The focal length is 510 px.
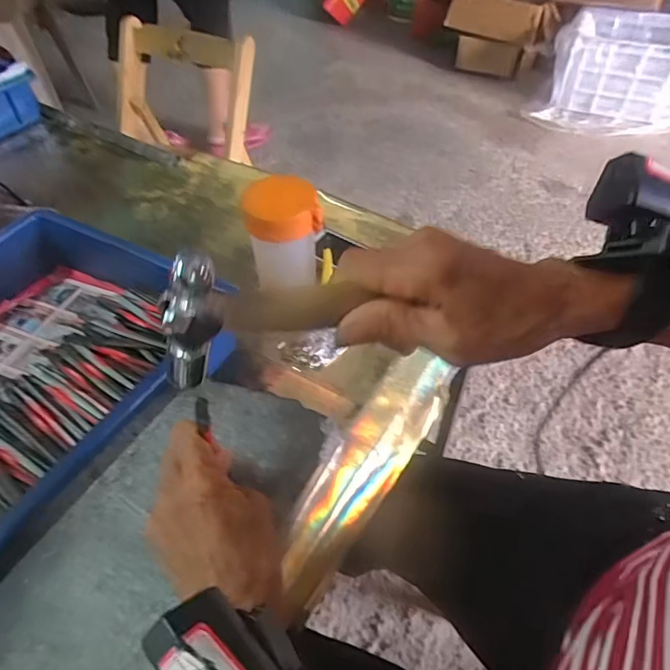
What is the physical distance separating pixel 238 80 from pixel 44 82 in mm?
998

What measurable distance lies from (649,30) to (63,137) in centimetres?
216.4

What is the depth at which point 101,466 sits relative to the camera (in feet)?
1.25

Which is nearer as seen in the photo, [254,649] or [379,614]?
[254,649]

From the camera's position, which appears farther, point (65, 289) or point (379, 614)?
point (379, 614)

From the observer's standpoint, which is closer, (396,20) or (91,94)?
(91,94)

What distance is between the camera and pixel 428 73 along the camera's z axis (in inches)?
84.52

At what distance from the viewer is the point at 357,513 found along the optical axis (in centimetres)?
46.2

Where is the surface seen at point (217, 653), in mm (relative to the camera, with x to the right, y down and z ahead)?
(-46, 125, 202)

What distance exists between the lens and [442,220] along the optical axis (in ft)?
5.12

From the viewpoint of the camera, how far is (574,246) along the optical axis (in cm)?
147.7

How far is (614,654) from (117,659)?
27.2 cm

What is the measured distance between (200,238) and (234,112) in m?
0.64

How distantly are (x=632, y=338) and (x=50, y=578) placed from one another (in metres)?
0.37

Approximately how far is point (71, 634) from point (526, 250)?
1398mm

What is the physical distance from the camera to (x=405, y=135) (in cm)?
183.3

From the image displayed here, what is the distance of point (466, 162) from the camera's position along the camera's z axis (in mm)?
1756

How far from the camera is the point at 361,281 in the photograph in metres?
0.23

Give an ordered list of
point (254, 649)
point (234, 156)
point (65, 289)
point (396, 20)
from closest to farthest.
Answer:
point (254, 649) < point (65, 289) < point (234, 156) < point (396, 20)

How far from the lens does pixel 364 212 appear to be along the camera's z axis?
2.135 feet

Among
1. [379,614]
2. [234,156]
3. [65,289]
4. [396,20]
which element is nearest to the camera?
[65,289]

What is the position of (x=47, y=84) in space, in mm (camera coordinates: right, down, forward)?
(-955, -833, 1713)

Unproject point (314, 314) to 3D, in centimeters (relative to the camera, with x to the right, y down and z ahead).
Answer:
(-1.0, -1.0, 23.5)
